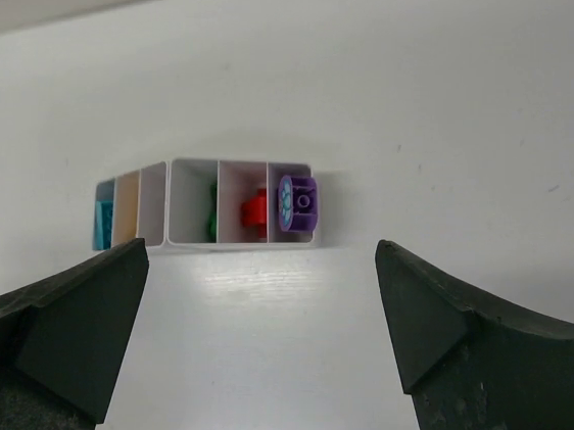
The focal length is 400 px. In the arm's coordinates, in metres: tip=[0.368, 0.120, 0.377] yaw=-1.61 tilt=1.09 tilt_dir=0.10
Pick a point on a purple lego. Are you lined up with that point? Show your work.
Purple lego: pixel (297, 191)
Spot straight below the gripper: (350, 270)
Error right in the image: about -0.047 m
Error up in the image: about 0.085 m
Image right, in the arm's axes = (cos(yaw), sin(yaw)) = (cos(-1.61), sin(-1.61)) = (-0.039, -0.999)
Image up, in the arm's axes = (-sin(yaw), cos(yaw)) = (0.999, -0.039)
Move = error right * image right + error up * image up = -0.047 * (-0.039, -0.999) + 0.085 * (0.999, -0.039) = (0.087, 0.044) m
Goal = tip + move = (0.368, 0.120) + (0.087, 0.044) = (0.455, 0.164) m
Length of the move = sqrt(0.087^2 + 0.044^2) = 0.097 m
Lined up (within 0.02 m)? 0.097 >= 0.02, so no
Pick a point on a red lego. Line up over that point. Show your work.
Red lego: pixel (253, 210)
Spot straight below the gripper: (350, 270)
Error right in the image: about -0.107 m
Error up in the image: about 0.069 m
Image right, in the arm's axes = (cos(yaw), sin(yaw)) = (cos(-1.61), sin(-1.61)) = (-0.039, -0.999)
Image up, in the arm's axes = (-sin(yaw), cos(yaw)) = (0.999, -0.039)
Move = error right * image right + error up * image up = -0.107 * (-0.039, -0.999) + 0.069 * (0.999, -0.039) = (0.073, 0.104) m
Goal = tip + move = (0.368, 0.120) + (0.073, 0.104) = (0.441, 0.224) m
Length of the move = sqrt(0.073^2 + 0.104^2) = 0.127 m
Lined up already (within 0.02 m)? 0.127 >= 0.02, so no
